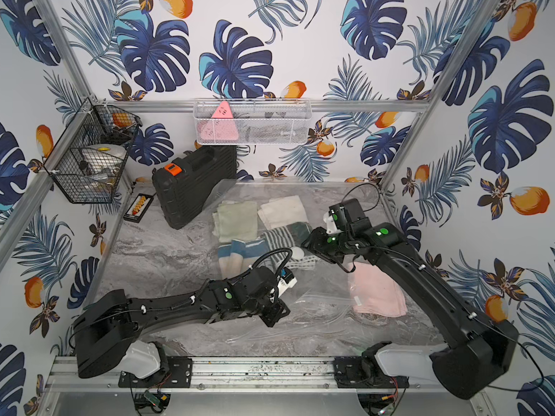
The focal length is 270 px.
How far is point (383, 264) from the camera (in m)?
0.519
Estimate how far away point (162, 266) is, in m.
0.976
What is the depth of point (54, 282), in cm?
78.2
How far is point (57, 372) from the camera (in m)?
0.771
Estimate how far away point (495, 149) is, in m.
0.708
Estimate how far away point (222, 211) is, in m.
1.104
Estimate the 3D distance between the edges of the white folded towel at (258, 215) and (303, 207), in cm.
19.3
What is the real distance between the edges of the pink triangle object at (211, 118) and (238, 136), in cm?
12.4
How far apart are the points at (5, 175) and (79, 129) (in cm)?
29.3
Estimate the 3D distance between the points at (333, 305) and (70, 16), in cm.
117.8
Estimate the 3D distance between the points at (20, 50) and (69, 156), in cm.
27.1
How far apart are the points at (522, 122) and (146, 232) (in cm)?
118.0
